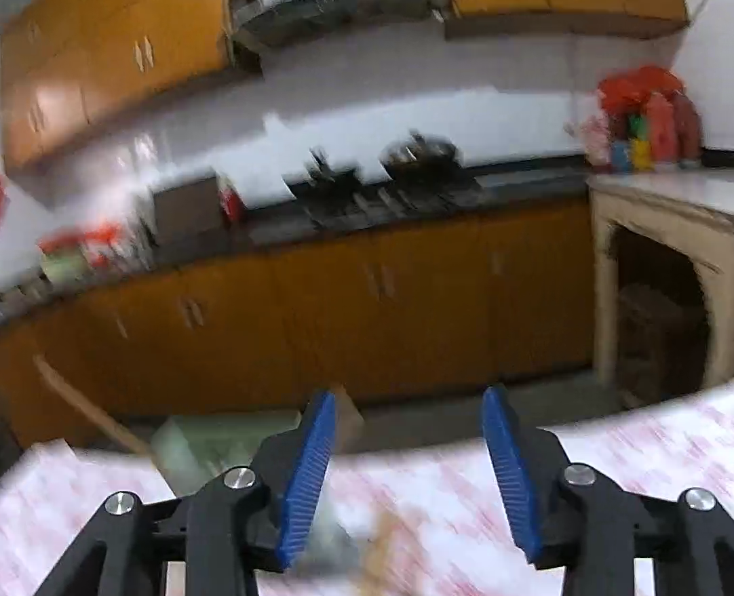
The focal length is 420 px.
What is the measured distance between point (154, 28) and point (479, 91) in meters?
1.523

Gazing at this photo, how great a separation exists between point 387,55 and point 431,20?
0.275 metres

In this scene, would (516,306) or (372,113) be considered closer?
(516,306)

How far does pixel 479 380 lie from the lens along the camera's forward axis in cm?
157.5

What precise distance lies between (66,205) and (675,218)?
2944mm

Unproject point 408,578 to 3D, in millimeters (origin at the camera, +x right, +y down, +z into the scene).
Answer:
(30, 250, 312)

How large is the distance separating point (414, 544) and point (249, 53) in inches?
75.32

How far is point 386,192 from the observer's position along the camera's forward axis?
1.667m

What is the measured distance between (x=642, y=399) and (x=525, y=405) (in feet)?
1.468

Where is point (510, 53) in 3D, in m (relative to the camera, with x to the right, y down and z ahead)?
(0.645, -1.151, 1.635)

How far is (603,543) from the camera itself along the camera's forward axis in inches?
2.14

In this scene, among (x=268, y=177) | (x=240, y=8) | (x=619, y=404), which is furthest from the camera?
(x=268, y=177)

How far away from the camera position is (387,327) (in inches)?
59.99

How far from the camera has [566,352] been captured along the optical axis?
4.938 ft

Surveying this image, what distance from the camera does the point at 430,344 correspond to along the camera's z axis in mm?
1534

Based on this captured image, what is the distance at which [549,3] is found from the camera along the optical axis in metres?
1.233

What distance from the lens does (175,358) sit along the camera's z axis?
164.9 cm

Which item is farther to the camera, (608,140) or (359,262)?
(608,140)

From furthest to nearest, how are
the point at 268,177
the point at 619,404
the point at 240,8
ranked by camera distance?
the point at 268,177 → the point at 240,8 → the point at 619,404

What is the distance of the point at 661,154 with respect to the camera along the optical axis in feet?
4.501

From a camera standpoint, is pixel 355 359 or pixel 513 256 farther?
pixel 355 359

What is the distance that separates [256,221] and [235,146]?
401 millimetres

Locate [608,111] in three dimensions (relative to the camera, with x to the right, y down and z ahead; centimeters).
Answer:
(111.4, -88.2, 158.4)
